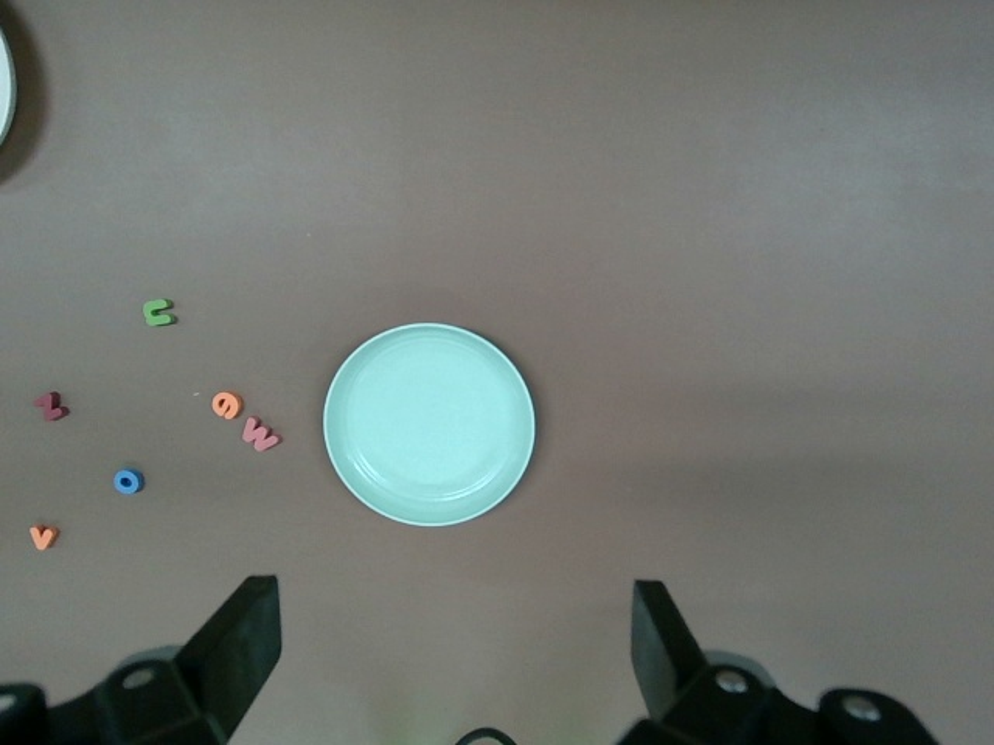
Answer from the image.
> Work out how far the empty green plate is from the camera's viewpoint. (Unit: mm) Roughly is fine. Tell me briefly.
584 mm from the camera.
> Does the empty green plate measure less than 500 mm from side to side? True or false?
true
